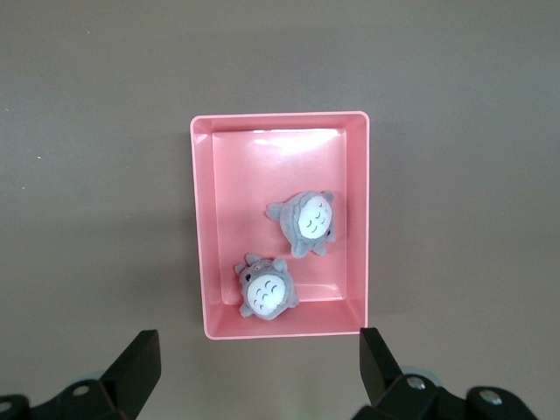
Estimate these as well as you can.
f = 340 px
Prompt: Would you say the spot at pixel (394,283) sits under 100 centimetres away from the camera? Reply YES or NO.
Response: YES

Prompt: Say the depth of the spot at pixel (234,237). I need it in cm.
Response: about 57.6 centimetres

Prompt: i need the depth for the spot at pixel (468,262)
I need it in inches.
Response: about 23.2 inches

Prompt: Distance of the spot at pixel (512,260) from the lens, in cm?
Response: about 59.0 centimetres

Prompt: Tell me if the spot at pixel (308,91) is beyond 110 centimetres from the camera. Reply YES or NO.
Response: NO

